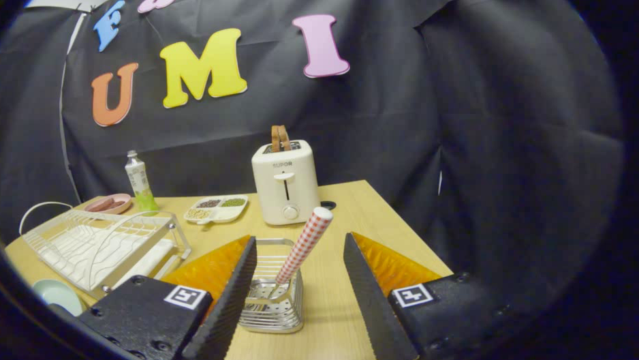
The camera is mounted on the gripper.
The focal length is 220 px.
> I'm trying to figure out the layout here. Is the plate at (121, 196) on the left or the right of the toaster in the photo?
left
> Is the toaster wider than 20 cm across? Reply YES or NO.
NO
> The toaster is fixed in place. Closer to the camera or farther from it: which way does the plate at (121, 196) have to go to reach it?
closer
